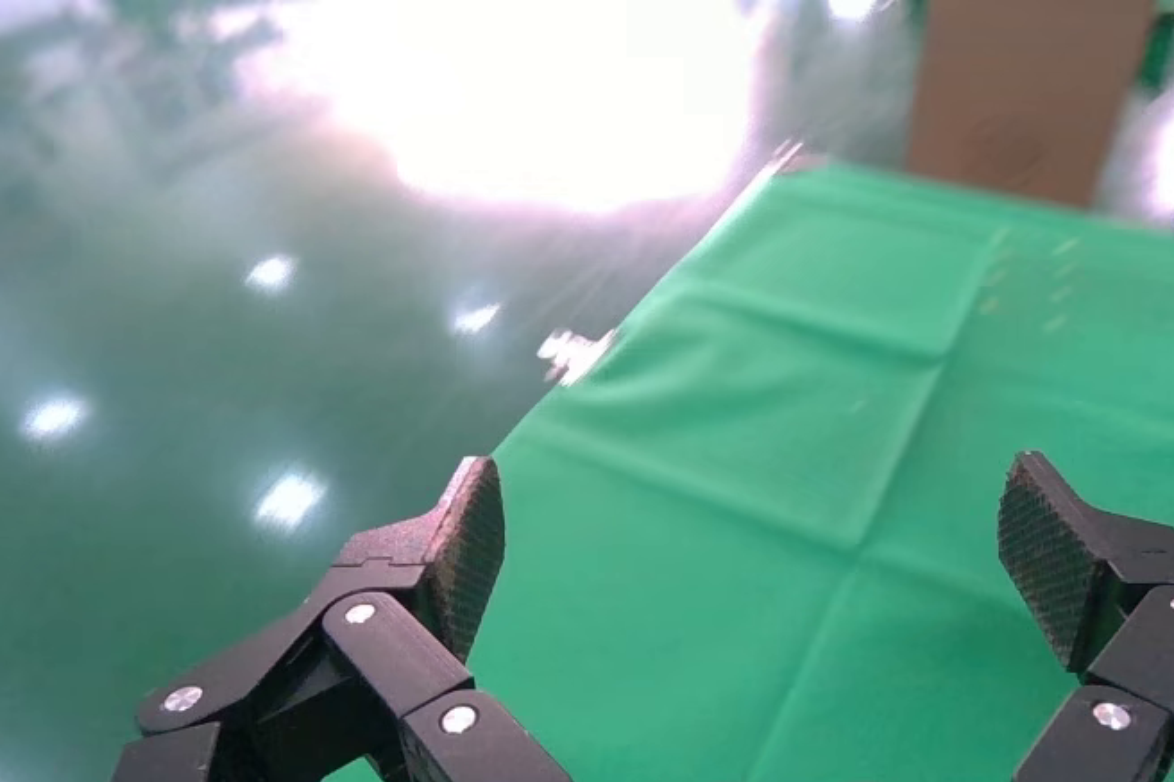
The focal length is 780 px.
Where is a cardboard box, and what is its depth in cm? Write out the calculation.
Pixel: (1031, 61)
Endpoints: (918, 73), (1123, 104)
Span in the image = √((1123 − 918)² + (104 − 73)²) = 207 px
True span ≈ 35.3 cm
Distance = focal length × true span ÷ span in the image = 780 × 35.3 ÷ 207 = 133.0 cm
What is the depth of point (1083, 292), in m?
0.813
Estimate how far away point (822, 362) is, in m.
0.744
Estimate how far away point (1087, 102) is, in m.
1.339
